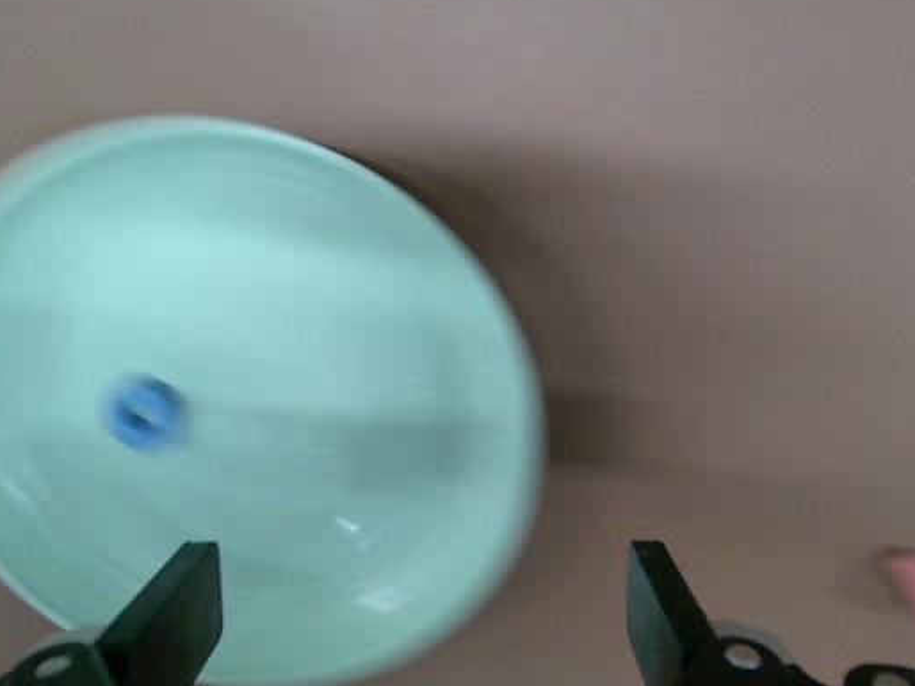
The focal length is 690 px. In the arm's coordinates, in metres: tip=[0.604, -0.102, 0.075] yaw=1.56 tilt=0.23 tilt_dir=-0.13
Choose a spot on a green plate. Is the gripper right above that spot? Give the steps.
Green plate: pixel (251, 269)
Where the gripper would land: (445, 409)
Offset right in the image ≈ -0.062 m
Offset up in the image ≈ 0.048 m
Image right, in the arm's axes = (cos(yaw), sin(yaw)) = (cos(1.56), sin(1.56)) = (0.011, 1.000)
Image up, in the arm's axes = (-sin(yaw), cos(yaw)) = (-1.000, 0.011)
Move = offset right · image right + offset up · image up = -0.062 · (0.011, 1.000) + 0.048 · (-1.000, 0.011) = (-0.049, -0.061) m
Target = tip + move = (0.604, -0.102) + (-0.049, -0.061) = (0.555, -0.163) m
Distance to move = √((-0.049)² + (-0.061)²) = 0.078 m
Lined up (within 0.02 m)? 0.078 ≥ 0.02, so no
